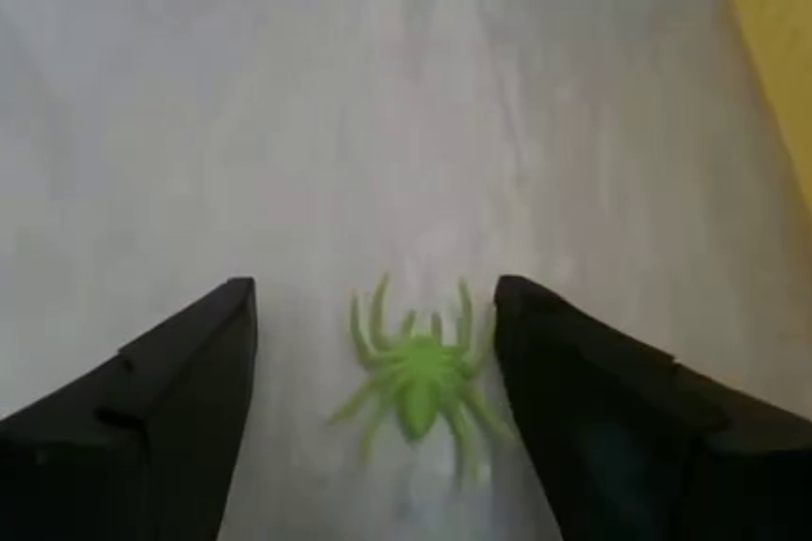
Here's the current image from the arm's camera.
distance from camera to the leggy light-green plastic spider at pixel x=419, y=384? Report lengths in centimeters. Round it.
11

